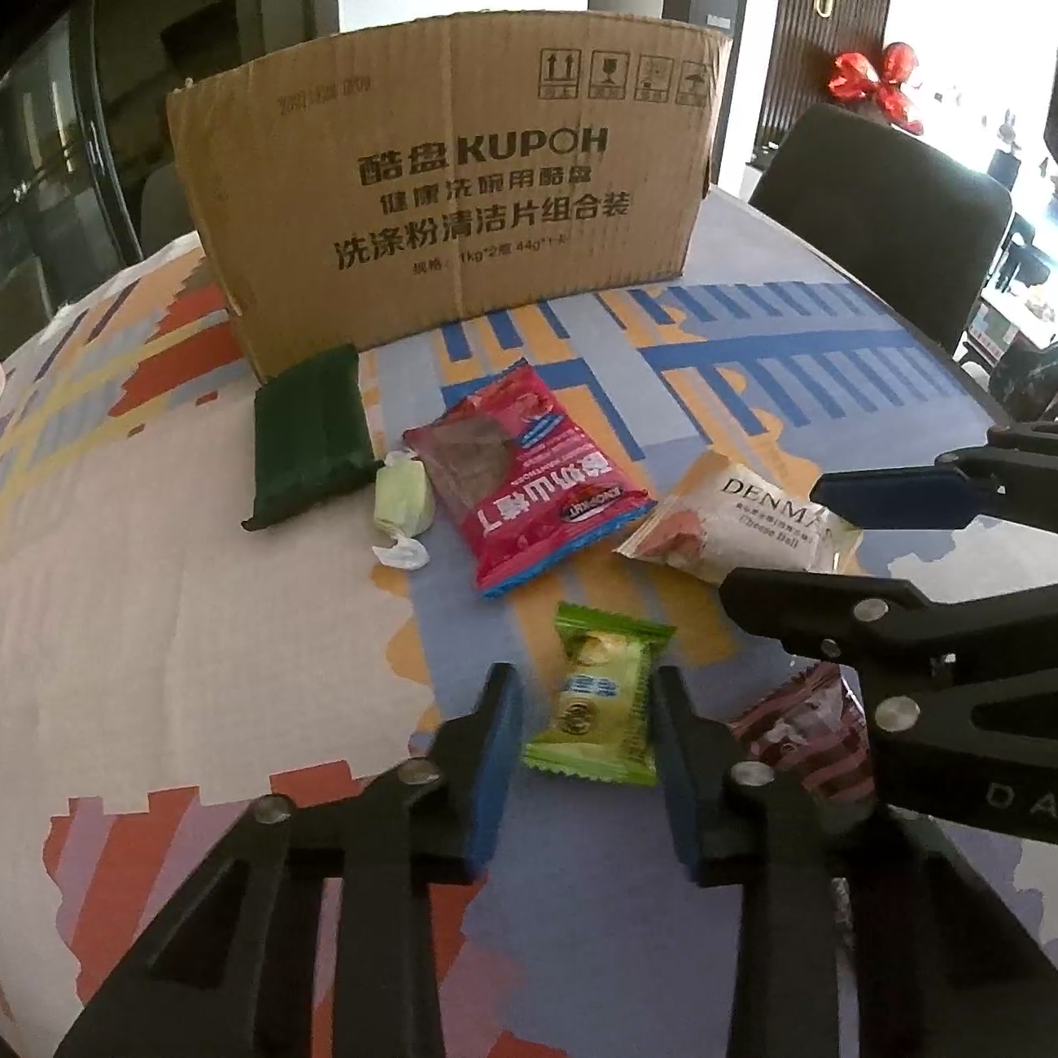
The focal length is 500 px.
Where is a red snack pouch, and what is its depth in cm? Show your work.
Position in the image: (524, 483)
Edges: (448, 512), (587, 434)
Span in pixels = sqrt((587 - 448)^2 + (512 - 434)^2) = 159 px
True span ≈ 4.9 cm
Depth = focal length * true span / span in pixels = 500 * 4.9 / 159 = 15.4 cm
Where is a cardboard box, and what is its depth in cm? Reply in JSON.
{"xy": [379, 185], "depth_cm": 14.0}
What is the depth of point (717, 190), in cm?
37.5
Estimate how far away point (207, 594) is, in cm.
13.6
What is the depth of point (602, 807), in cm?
11.2
